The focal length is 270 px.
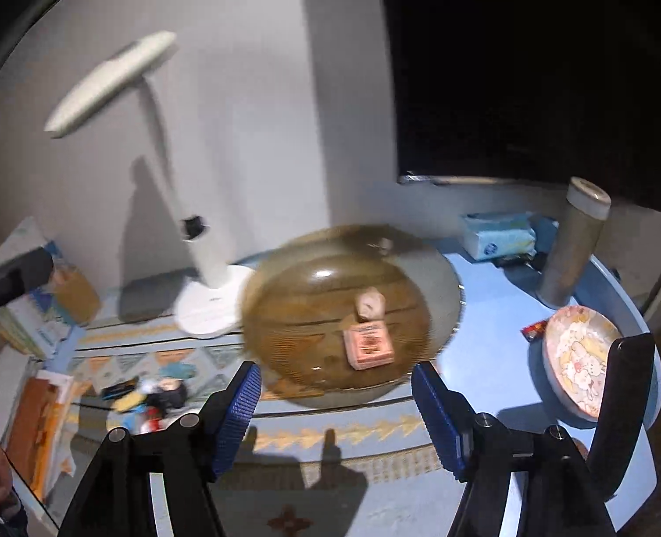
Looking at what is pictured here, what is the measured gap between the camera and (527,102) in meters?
0.23

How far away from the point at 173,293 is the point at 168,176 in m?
0.25

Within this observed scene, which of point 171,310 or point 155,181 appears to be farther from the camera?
point 171,310

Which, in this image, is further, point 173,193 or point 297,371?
point 173,193

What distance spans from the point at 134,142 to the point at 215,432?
48.4 centimetres

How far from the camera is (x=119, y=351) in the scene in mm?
370

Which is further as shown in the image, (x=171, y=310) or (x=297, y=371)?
(x=171, y=310)

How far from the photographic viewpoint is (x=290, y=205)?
1.466 feet

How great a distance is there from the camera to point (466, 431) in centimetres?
6.4

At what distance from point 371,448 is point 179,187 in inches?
18.72

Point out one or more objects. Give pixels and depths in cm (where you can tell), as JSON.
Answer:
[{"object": "brown ribbed glass plate", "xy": [287, 334]}, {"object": "tissue pack", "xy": [497, 234], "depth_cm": 39.9}, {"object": "floral dish", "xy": [578, 358]}, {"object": "white desk lamp", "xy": [209, 292], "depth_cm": 43.1}, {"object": "tall tumbler", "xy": [573, 243]}, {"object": "dark screen", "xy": [529, 80]}]

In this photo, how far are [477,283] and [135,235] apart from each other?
642 mm

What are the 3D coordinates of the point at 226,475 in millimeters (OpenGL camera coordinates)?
(-114, -219, -213)

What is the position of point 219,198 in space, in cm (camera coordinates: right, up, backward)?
(-18.7, 12.3, -42.3)

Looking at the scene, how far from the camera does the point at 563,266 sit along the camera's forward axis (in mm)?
288

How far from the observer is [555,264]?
0.30m

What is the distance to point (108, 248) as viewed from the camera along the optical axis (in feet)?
1.47

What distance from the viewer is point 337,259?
1.421 ft
